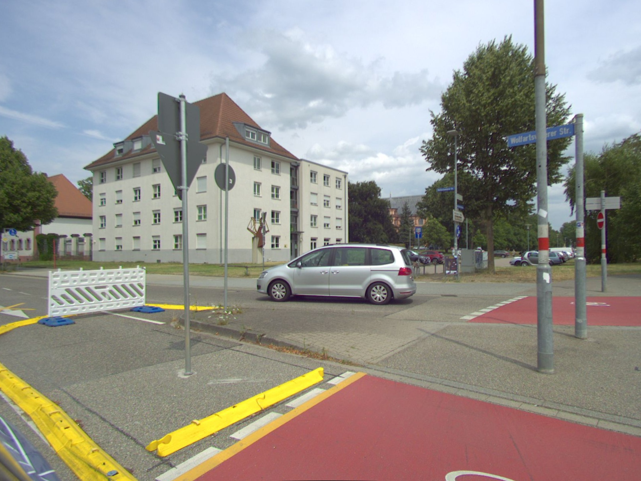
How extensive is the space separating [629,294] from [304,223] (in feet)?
124

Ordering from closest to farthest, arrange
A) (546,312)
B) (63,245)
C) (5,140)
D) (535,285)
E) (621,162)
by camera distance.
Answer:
(546,312), (535,285), (621,162), (5,140), (63,245)

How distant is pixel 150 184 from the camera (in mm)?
43997

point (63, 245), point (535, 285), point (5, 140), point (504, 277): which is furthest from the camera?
point (63, 245)

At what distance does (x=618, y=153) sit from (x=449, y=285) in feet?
94.3

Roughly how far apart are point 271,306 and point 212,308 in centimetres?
154

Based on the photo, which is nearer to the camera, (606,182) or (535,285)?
(535,285)

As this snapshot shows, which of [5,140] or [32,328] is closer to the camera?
[32,328]

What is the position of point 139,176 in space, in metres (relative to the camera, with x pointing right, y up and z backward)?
(-20.31, 7.03, -45.52)

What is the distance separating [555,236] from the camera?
478 cm

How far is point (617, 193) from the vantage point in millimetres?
32847

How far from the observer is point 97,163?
2001 inches

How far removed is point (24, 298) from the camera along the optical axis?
1407 cm

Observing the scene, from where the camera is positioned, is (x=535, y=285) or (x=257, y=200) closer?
(x=535, y=285)

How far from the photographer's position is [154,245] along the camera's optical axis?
143 feet

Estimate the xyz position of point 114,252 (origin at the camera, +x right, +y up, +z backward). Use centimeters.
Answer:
(-2431, -142, -4797)

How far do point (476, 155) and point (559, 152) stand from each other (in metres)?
3.86

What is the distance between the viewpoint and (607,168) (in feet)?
109

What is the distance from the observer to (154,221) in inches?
1758

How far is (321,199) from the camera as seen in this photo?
5171 centimetres

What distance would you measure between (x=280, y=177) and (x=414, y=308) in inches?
1436

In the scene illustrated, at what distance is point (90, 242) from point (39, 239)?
13.4 metres

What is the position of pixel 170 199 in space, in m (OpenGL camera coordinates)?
(-15.49, 4.19, -41.86)
